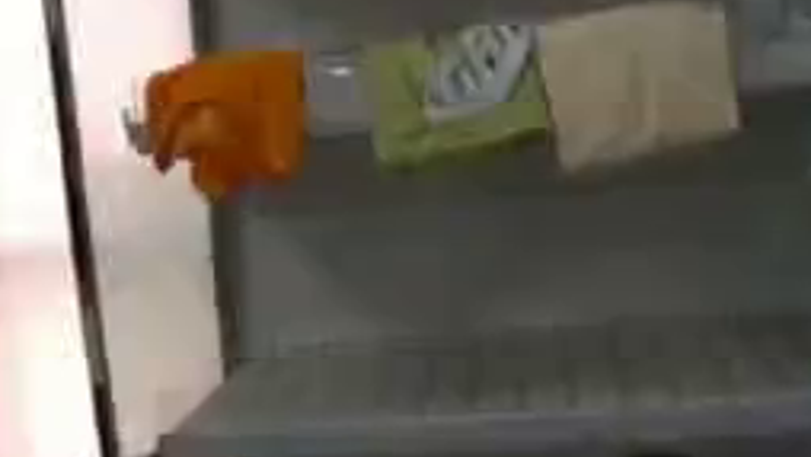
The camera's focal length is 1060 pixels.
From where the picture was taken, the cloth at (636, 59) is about 1.116 m away.
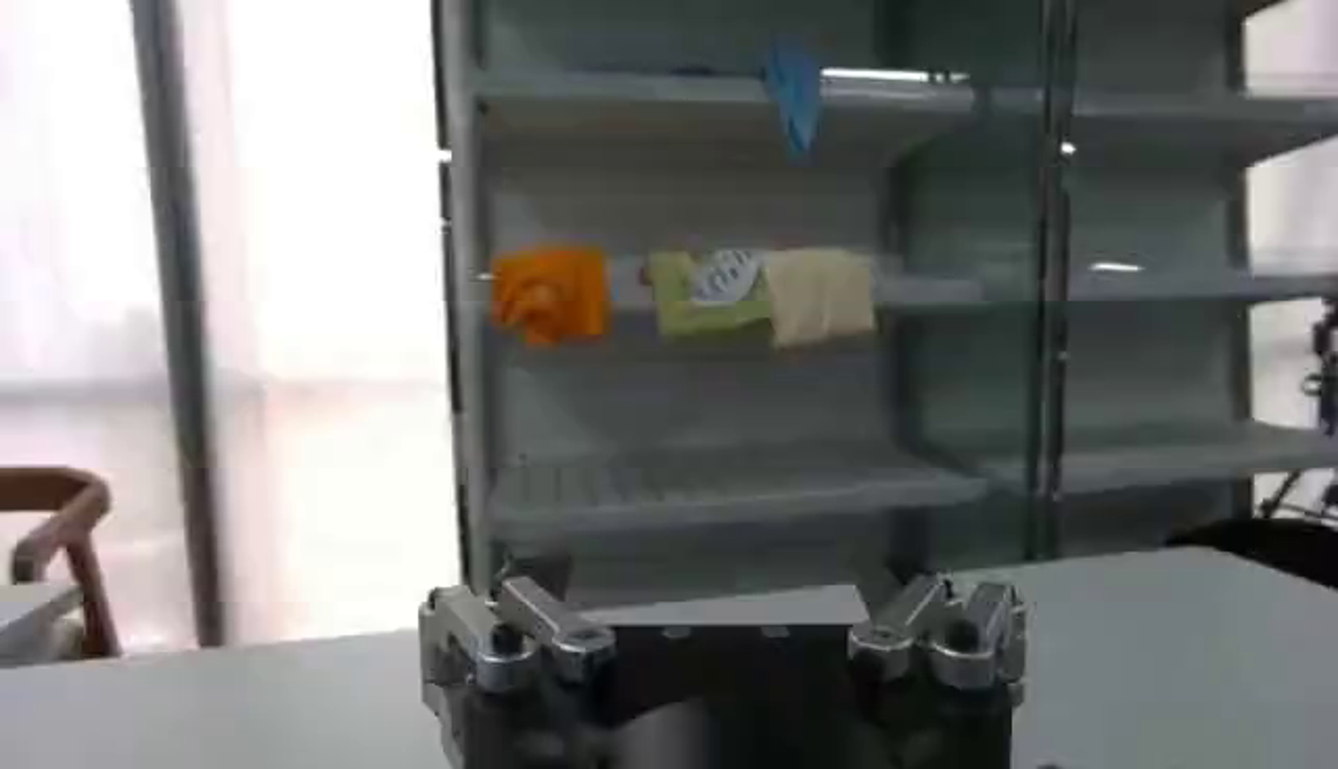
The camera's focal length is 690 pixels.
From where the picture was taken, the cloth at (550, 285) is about 1.088 m away.
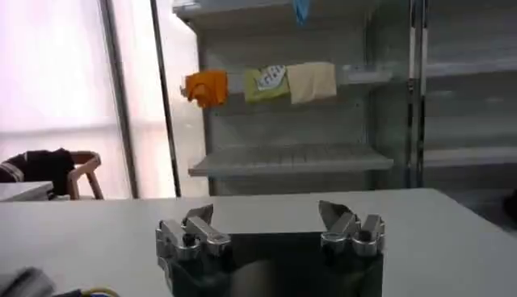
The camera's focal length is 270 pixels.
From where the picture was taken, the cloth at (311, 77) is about 1.110 m away.
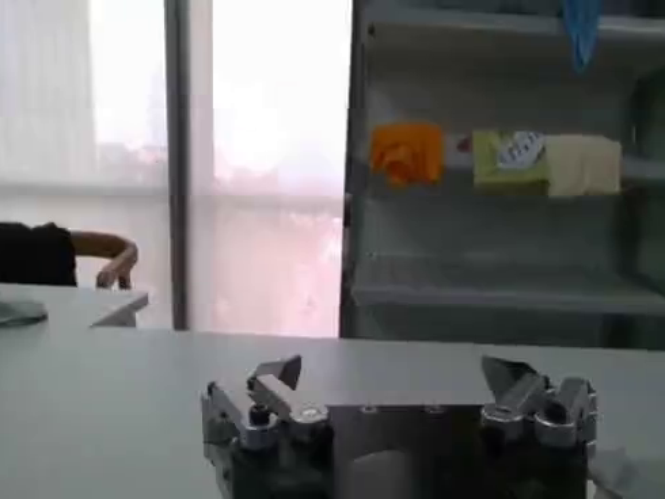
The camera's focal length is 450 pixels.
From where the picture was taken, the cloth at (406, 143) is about 1.121 m away.
